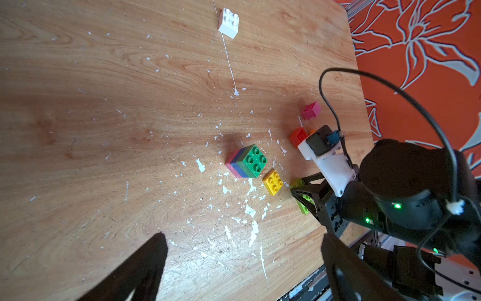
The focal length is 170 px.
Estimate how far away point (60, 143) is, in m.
0.176
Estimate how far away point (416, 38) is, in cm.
54.6
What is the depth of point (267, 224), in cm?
29.8
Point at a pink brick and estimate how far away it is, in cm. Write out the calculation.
Pixel: (311, 110)
Endpoints: (302, 116), (320, 107)
Size in pixels = sqrt((320 - 302)^2 + (116 - 107)^2) = 20 px
Physical size ≈ 4.4 cm
Depth = focal length * physical size / size in pixels = 170 * 4.4 / 20 = 37.4 cm
